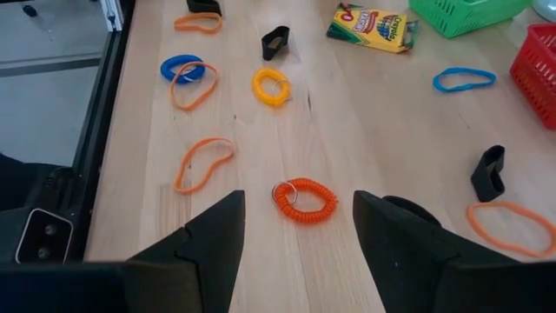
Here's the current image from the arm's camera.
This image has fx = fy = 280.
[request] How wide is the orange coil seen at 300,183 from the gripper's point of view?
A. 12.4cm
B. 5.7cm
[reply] B
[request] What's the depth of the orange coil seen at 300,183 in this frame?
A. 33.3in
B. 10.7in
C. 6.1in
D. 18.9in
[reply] B
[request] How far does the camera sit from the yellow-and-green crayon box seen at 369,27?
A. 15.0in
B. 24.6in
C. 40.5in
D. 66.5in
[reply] A
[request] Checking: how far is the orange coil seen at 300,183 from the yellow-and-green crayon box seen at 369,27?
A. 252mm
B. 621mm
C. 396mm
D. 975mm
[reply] A
